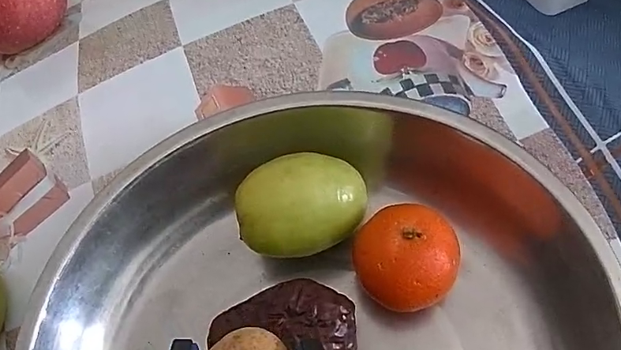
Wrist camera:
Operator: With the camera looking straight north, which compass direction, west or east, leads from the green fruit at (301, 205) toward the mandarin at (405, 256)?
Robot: East
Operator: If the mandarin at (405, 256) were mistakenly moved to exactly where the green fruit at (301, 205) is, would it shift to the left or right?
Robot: Left
